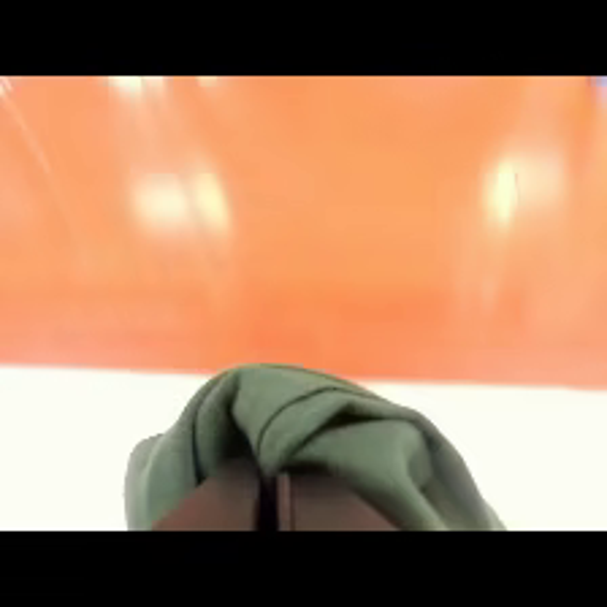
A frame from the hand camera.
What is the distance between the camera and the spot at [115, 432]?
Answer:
695 mm or so.
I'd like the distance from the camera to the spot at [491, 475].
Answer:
I'd say 607 mm.
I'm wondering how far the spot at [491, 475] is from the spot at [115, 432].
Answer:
400 mm
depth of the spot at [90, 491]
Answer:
About 662 mm.
